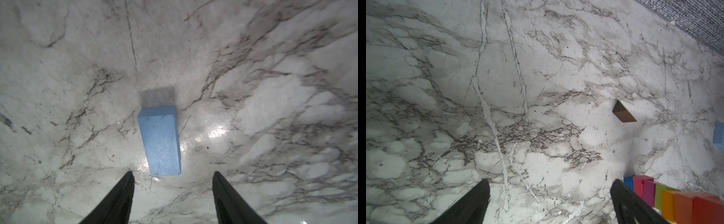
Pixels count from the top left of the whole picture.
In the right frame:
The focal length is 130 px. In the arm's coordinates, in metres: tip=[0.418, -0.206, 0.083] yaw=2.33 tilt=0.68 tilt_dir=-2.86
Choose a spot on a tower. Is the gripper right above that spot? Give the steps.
Tower: pixel (675, 200)
Where the gripper would land: (528, 164)
Error right in the image ≈ 0.153 m
Error up in the image ≈ -0.033 m
Image right, in the arm's axes = (cos(yaw), sin(yaw)) = (cos(2.33), sin(2.33)) = (-0.688, 0.725)
Image up, in the arm's axes = (-sin(yaw), cos(yaw)) = (-0.725, -0.688)
Move = error right * image right + error up * image up = 0.153 * (-0.688, 0.725) + (-0.033) * (-0.725, -0.688) = (-0.081, 0.134) m
New position = tip + move = (0.418, -0.206) + (-0.081, 0.134) = (0.337, -0.072) m
Distance to move = sqrt((-0.081)^2 + 0.134^2) = 0.157 m
Lined up (within 0.02 m)? 0.157 >= 0.02, so no
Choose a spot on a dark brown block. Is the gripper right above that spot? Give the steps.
Dark brown block: pixel (623, 112)
Where the gripper would land: (528, 164)
Error right in the image ≈ 0.150 m
Error up in the image ≈ 0.069 m
Image right, in the arm's axes = (cos(yaw), sin(yaw)) = (cos(2.33), sin(2.33)) = (-0.688, 0.725)
Image up, in the arm's axes = (-sin(yaw), cos(yaw)) = (-0.725, -0.688)
Move = error right * image right + error up * image up = 0.150 * (-0.688, 0.725) + 0.069 * (-0.725, -0.688) = (-0.153, 0.061) m
New position = tip + move = (0.418, -0.206) + (-0.153, 0.061) = (0.265, -0.145) m
Distance to move = sqrt((-0.153)^2 + 0.061^2) = 0.165 m
Lined up (within 0.02 m)? 0.165 >= 0.02, so no
